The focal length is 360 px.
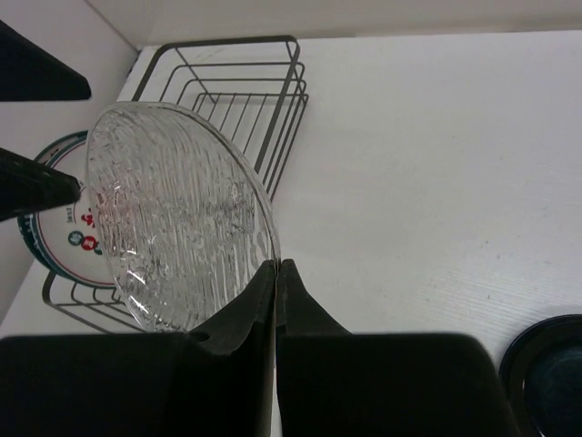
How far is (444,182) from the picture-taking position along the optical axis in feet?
1.390

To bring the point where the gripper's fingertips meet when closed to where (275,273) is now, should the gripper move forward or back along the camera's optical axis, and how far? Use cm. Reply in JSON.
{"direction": "back", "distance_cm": 2.3}

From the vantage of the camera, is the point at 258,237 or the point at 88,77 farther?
the point at 88,77

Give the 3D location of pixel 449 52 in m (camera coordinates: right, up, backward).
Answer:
(0.213, 0.229, -0.484)

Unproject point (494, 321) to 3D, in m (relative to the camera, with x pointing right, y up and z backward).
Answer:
(0.201, -0.100, -0.355)

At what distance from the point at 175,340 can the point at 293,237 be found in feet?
1.439

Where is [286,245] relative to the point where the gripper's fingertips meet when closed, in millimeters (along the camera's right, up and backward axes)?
(-2, -12, -322)

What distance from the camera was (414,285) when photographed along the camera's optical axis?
39.6 centimetres

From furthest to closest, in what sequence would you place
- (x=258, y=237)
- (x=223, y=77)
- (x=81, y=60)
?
(x=81, y=60), (x=223, y=77), (x=258, y=237)

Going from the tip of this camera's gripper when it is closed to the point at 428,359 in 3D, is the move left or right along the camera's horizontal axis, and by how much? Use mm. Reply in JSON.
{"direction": "right", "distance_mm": 17}

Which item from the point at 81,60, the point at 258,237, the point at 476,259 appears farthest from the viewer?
the point at 81,60

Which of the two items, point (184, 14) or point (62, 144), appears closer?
point (62, 144)

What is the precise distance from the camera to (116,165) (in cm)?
18.9

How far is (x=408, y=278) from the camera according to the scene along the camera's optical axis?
0.401m

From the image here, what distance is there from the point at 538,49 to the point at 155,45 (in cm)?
69.5

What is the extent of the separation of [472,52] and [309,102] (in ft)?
0.750

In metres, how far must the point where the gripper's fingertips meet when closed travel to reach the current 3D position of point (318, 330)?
0.072

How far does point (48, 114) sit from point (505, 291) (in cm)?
79.8

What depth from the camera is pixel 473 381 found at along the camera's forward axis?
3.1 cm

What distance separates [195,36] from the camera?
0.694 m

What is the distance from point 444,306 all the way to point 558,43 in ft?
1.151

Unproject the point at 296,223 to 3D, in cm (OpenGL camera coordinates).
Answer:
(0.5, -0.3, -47.7)

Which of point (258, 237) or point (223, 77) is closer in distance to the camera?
point (258, 237)

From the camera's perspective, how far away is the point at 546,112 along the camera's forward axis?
40.8 cm

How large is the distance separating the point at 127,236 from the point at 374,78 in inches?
17.00

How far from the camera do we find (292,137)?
0.531 m

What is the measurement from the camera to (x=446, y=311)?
37.4 cm
